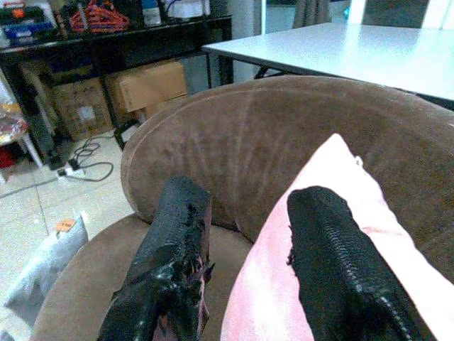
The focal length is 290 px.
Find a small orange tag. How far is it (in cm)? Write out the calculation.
Position in the image: (65, 225)
Edge pixels: (56, 225), (74, 225)
Size in pixels = 74 − 56 = 18 px
Physical size ≈ 4.6 cm
Distance = focal length × physical size ÷ size in pixels = 290 × 4.6 ÷ 18 = 74.1 cm
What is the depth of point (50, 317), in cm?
53.7
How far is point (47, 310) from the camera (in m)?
0.55
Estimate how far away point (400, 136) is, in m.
0.41
